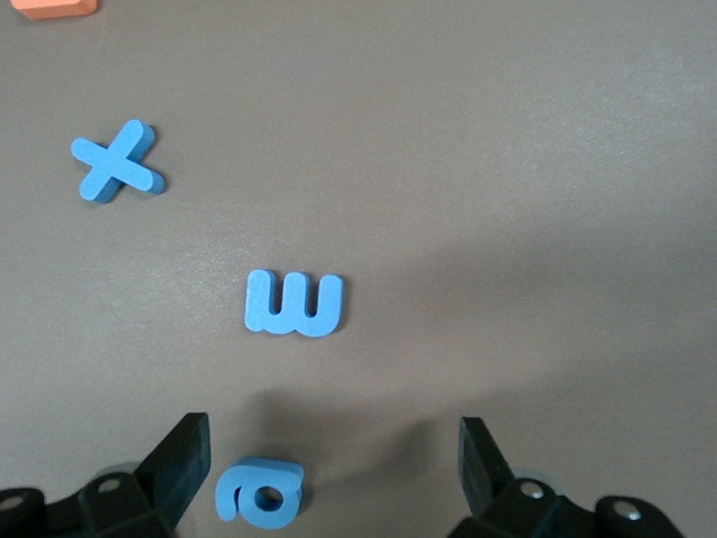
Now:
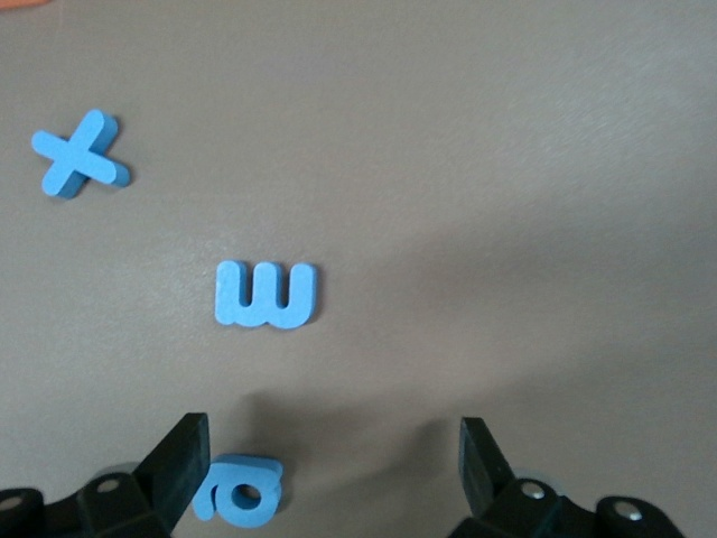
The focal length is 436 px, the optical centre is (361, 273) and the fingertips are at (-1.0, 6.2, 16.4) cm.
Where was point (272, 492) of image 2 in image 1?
[294, 494]
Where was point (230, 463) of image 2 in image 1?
[253, 466]
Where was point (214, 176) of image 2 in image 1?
[247, 187]
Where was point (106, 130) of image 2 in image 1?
[144, 139]
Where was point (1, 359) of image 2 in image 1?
[30, 358]
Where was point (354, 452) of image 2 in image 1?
[368, 454]
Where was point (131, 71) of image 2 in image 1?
[170, 83]
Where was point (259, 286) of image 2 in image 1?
[288, 295]
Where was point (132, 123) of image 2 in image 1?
[169, 133]
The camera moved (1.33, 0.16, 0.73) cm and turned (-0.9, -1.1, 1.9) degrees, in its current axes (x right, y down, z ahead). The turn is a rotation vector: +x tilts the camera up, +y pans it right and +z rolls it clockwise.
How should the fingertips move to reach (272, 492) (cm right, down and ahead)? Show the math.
Same point in image 1: (294, 494)
Lens distortion: small
Without the rotation = (294, 494) rotated by (0.9, 1.1, -1.9) degrees = (310, 487)
Shift in x = 310 - 272 = 38 px
Pixels from centre = 310 - 361 = -51 px
Depth = (focal length * move right - pixels from centre * move ahead) / shift = (436 * 1.33 - (-51) * 0.73) / 38 = (579.88 - (-37.23)) / 38 = 617.11 / 38 = 16.2 cm
Right of the camera = (x - centre x) * depth / focal length = (272 - 361) * 16.2 / 436 = -3.3 cm
Down from the camera = (y - centre y) * depth / focal length = (492 - 273) * 16.2 / 436 = 8.1 cm
From the fingertips = (right, down, depth) - fingertips = (-3.3, 8.1, 16.2) - (-1.0, 6.2, 16.4) = (-2.3, 1.9, -0.2) cm
Is that point where the fingertips would close? no
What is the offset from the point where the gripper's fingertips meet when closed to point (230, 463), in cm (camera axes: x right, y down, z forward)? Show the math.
Same point in image 1: (253, 466)
Lens distortion: small
Without the rotation = (253, 466) rotated by (0.9, 1.1, -1.9) degrees = (269, 460)
Shift in x = 269 - 230 = 39 px
Pixels from centre = 269 - 361 = -92 px
Depth = (focal length * move right - pixels from centre * move ahead) / shift = (436 * 1.33 - (-92) * 0.73) / 39 = (579.88 - (-67.16)) / 39 = 647.04 / 39 = 16.6 cm
Right of the camera = (x - centre x) * depth / focal length = (230 - 361) * 16.6 / 436 = -5.0 cm
Down from the camera = (y - centre y) * depth / focal length = (463 - 273) * 16.6 / 436 = 7.2 cm
From the fingertips = (right, down, depth) - fingertips = (-5.0, 7.2, 16.6) - (-1.0, 6.2, 16.4) = (-4.0, 1.0, 0.2) cm
Is that point where the fingertips would close? maybe
